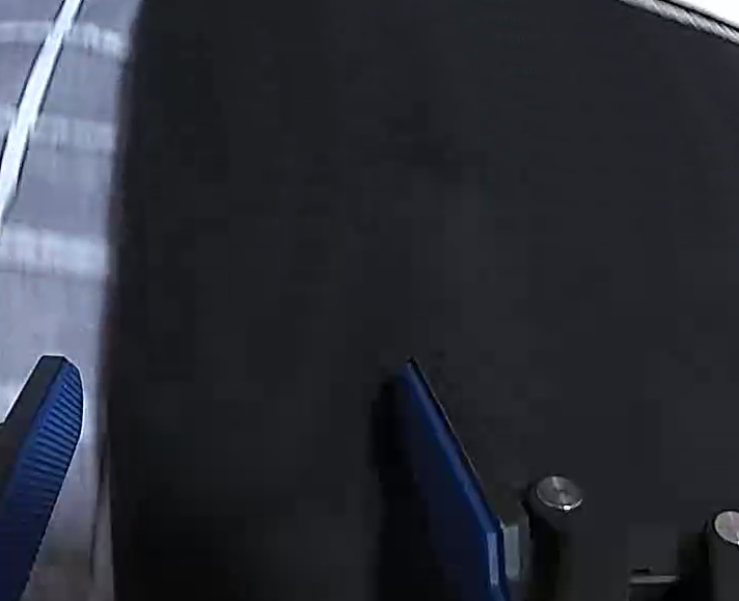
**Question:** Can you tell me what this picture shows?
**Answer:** A gripper with two blue fingers is close to a large, plain black surface, with a lighter grey area with pale stripes visible along the left side.

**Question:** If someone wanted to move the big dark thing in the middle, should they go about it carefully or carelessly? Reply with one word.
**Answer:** Carefully

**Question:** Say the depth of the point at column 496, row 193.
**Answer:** It's roughly 0.151 m from the lens.

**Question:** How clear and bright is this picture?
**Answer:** Slightly blurry, with large dark areas

